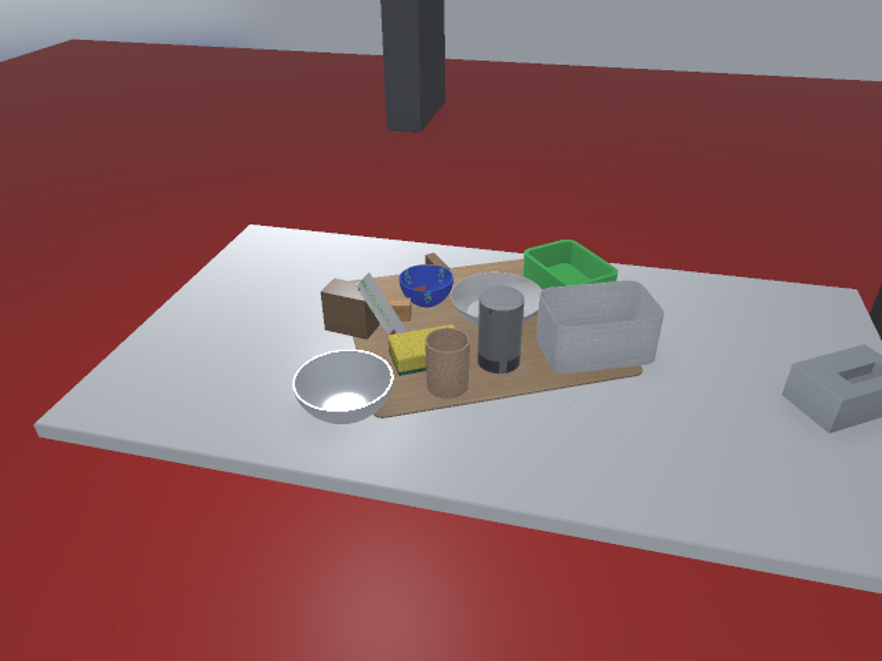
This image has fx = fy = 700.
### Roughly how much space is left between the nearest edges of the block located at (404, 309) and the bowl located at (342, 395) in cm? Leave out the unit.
16.1

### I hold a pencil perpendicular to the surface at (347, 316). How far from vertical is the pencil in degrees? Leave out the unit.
90

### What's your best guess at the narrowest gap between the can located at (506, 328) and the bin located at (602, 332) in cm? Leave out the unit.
4.2

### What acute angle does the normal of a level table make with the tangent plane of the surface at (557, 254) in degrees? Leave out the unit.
0

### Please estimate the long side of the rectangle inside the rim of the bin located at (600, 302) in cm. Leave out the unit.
16.7

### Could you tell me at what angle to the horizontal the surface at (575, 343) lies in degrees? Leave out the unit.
90

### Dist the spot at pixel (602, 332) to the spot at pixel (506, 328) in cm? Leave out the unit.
14.5

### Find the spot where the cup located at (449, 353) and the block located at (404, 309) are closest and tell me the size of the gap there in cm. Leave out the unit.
15.3

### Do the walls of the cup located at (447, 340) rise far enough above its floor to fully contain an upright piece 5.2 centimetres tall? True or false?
true

